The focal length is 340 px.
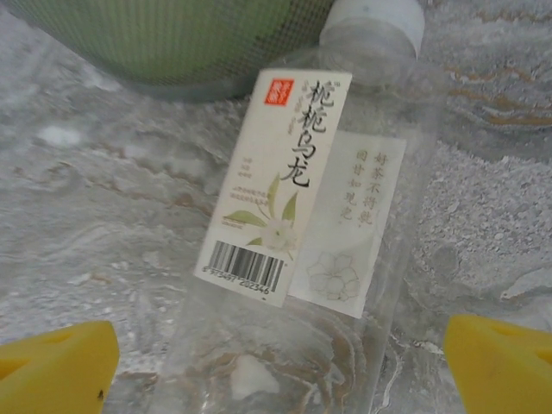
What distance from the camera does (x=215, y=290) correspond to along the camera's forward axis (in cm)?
16.0

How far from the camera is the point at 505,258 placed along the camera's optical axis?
0.440 ft

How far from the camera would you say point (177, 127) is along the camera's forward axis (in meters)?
0.185

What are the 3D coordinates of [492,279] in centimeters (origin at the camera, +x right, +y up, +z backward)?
(8.6, -2.9, -13.4)

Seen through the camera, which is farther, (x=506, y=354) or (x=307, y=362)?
(x=307, y=362)

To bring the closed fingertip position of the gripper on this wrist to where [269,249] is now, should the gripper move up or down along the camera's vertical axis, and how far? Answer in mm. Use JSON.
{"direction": "up", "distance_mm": 22}

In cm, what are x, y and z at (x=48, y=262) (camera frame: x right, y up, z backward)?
(-12.7, -3.1, -18.6)

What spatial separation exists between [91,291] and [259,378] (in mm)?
99

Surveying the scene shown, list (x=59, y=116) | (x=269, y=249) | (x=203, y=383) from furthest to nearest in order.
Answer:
(x=59, y=116)
(x=203, y=383)
(x=269, y=249)

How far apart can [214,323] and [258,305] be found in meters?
0.023

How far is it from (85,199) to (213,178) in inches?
3.07

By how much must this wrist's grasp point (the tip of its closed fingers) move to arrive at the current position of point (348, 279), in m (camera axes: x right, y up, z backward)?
(0.029, 0.004, -0.052)

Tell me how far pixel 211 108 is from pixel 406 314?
0.457 ft

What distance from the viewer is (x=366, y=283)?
0.469 ft

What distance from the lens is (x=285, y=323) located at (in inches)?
5.87

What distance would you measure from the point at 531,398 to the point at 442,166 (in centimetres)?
10.3

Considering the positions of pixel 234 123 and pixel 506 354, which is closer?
pixel 506 354

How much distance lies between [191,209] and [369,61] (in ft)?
0.352

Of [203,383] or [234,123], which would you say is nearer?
[203,383]

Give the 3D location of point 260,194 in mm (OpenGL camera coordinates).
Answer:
(-5, 4, -111)

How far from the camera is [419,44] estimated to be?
13.1 cm

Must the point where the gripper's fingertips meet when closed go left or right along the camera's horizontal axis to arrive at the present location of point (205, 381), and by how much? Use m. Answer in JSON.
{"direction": "left", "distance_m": 0.033}

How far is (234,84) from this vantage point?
0.559ft

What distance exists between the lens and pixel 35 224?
0.194 meters

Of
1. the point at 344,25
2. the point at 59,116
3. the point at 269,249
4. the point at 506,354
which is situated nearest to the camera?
the point at 506,354

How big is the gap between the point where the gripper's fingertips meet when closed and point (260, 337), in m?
0.062

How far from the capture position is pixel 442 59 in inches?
6.20
